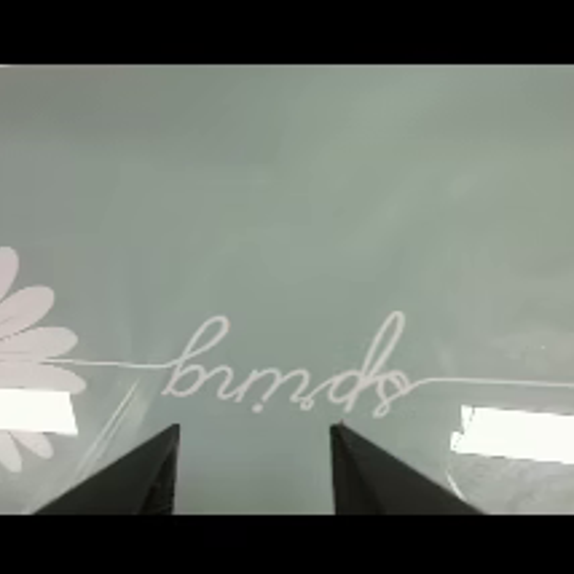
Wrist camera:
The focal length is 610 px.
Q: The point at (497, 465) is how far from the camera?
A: I'd estimate 26.3cm.
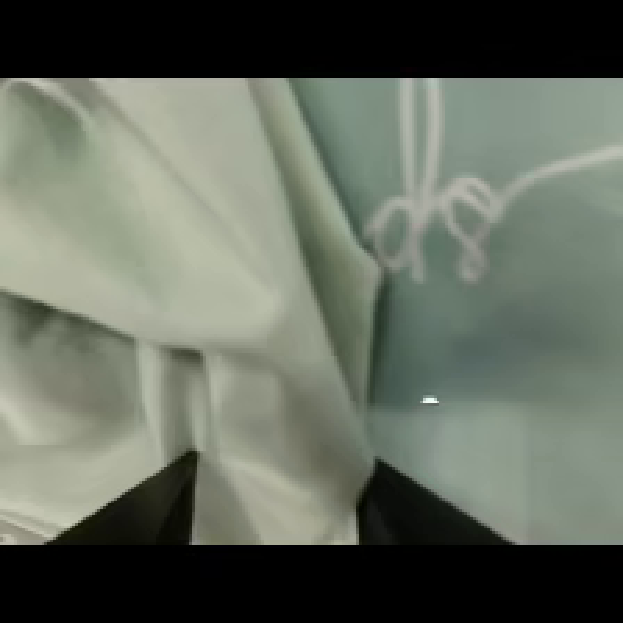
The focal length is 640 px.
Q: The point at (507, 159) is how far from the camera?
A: I'd estimate 12.9cm.
